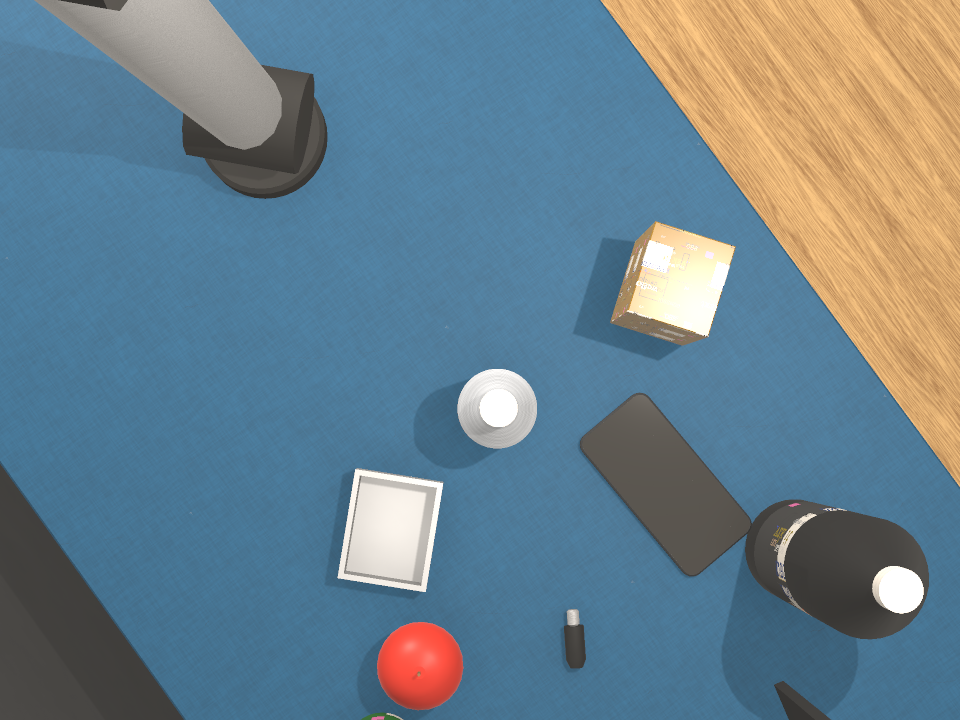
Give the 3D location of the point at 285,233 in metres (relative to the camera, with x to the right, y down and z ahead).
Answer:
(-0.172, -0.112, 1.292)

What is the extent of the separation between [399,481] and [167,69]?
0.519 meters

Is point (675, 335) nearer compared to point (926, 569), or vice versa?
point (926, 569)

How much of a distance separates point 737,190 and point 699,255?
0.541ft

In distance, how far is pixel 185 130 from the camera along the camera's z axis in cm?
116.1

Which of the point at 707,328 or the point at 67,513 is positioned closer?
the point at 707,328

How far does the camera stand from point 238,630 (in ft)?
4.190

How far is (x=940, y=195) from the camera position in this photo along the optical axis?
7.275 ft

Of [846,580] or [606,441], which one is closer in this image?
[846,580]

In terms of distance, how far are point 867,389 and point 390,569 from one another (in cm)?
45.0

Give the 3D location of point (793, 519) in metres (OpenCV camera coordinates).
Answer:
(0.251, 0.128, 1.170)

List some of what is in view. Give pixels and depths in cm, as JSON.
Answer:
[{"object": "box", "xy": [673, 284], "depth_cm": 115.8}, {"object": "phone", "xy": [665, 484], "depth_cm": 127.9}]

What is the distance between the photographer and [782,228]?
221.2 cm

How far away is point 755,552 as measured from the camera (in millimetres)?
1240

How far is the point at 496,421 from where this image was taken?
1.149m

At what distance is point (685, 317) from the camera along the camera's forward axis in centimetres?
115.7

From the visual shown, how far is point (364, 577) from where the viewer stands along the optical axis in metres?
1.253

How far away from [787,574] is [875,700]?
23.8 cm
